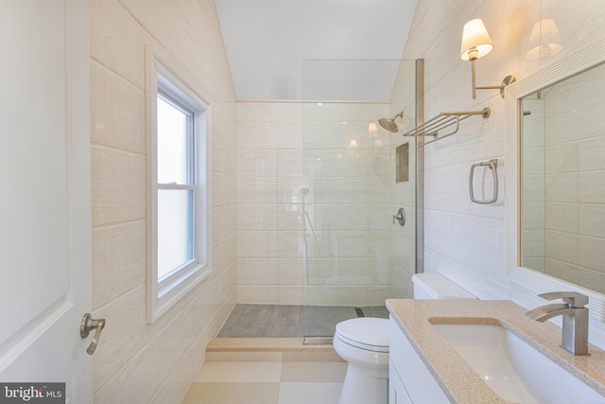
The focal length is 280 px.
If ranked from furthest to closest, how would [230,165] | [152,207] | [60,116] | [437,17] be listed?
[230,165] > [437,17] > [152,207] > [60,116]

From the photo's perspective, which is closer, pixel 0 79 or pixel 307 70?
pixel 0 79

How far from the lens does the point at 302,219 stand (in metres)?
2.89

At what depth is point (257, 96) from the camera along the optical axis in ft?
9.50

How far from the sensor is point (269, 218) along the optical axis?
2.99 m

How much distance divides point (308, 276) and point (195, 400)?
1304 millimetres

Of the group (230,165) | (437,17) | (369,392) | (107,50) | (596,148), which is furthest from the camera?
(230,165)

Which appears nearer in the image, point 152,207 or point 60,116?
point 60,116

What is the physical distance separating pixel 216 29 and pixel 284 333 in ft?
8.50

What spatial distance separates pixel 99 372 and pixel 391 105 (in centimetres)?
259

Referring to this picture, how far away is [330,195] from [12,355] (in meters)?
2.31

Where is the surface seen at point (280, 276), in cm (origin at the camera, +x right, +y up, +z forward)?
(-24, -80, 298)

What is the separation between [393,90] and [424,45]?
1.53 feet

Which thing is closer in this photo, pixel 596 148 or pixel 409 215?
pixel 596 148

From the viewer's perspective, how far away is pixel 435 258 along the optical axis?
1951 mm

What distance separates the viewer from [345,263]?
264 cm

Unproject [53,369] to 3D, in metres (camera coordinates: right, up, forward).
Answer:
(-0.57, -0.38, 0.64)

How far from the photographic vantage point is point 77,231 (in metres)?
0.78

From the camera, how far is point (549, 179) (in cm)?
101

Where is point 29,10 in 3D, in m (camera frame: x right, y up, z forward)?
(-0.55, 0.39, 0.57)

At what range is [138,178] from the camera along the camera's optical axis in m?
1.21

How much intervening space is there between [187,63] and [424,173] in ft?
5.88

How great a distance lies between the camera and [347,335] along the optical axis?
63.8 inches
